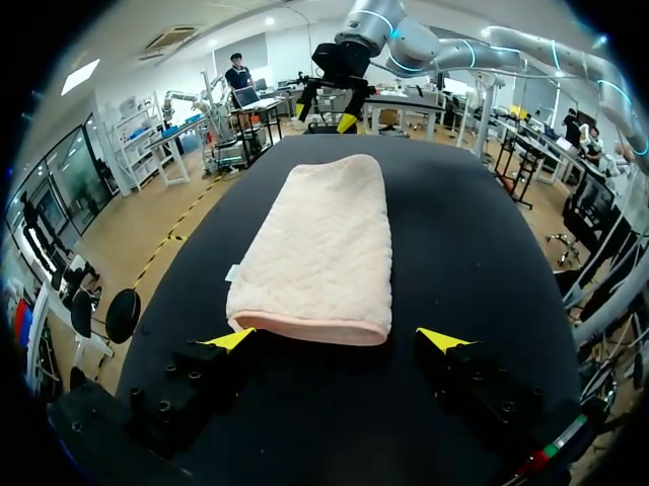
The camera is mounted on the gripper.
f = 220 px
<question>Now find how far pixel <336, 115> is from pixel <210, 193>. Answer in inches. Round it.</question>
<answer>around 61 inches</answer>
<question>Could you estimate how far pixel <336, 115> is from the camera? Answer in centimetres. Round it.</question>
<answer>around 199 centimetres</answer>
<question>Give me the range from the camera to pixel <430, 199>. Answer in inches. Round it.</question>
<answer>around 14 inches</answer>
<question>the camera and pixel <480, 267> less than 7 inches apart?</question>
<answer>no</answer>
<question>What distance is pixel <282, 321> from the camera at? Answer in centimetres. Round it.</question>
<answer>around 19 centimetres</answer>
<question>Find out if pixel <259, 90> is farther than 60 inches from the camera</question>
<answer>yes</answer>
